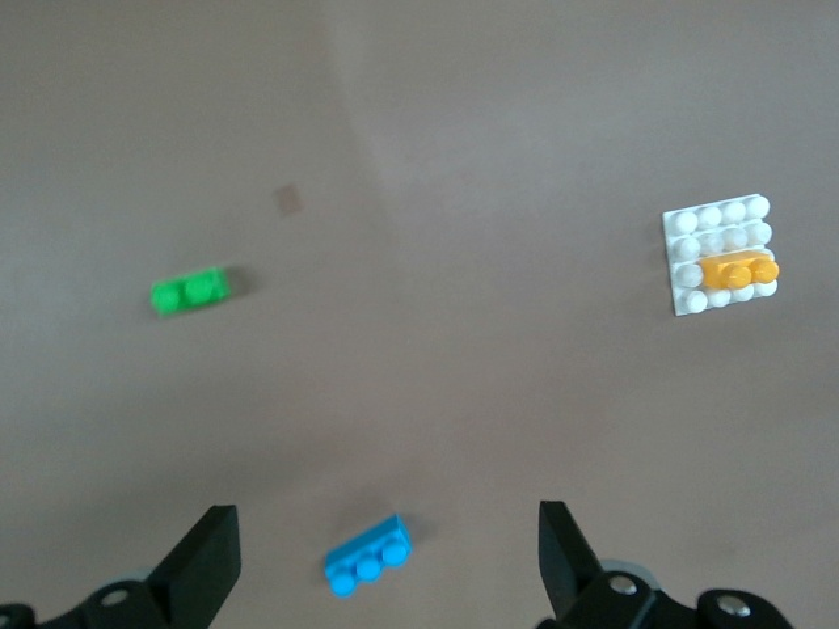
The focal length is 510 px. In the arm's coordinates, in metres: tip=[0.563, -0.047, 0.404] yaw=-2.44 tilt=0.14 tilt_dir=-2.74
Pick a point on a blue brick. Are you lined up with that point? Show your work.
Blue brick: pixel (369, 557)
Where the gripper would land: (366, 330)
Offset right in the image ≈ -0.008 m
Offset up in the image ≈ -0.246 m
Image right, in the arm's axes = (cos(yaw), sin(yaw)) = (cos(-2.44), sin(-2.44)) = (-0.764, -0.645)
Image up, in the arm's axes = (-sin(yaw), cos(yaw)) = (0.645, -0.764)
Move = offset right × image right + offset up × image up = -0.008 × (-0.764, -0.645) + (-0.246) × (0.645, -0.764) = (-0.153, 0.193) m
Target = tip + move = (0.563, -0.047) + (-0.153, 0.193) = (0.410, 0.146) m
Length of the move = √((-0.153)² + 0.193²) = 0.246 m
Lined up (within 0.02 m)? 0.246 ≥ 0.02, so no
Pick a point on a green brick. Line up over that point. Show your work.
Green brick: pixel (186, 291)
Where the gripper would land: (366, 330)
Offset right in the image ≈ -0.173 m
Offset up in the image ≈ 0.052 m
Image right, in the arm's axes = (cos(yaw), sin(yaw)) = (cos(-2.44), sin(-2.44)) = (-0.764, -0.645)
Image up, in the arm's axes = (-sin(yaw), cos(yaw)) = (0.645, -0.764)
Move = offset right × image right + offset up × image up = -0.173 × (-0.764, -0.645) + 0.052 × (0.645, -0.764) = (0.166, 0.072) m
Target = tip + move = (0.563, -0.047) + (0.166, 0.072) = (0.729, 0.025) m
Length of the move = √(0.166² + 0.072²) = 0.181 m
Lined up before the move (within 0.02 m)? 0.181 ≥ 0.02, so no
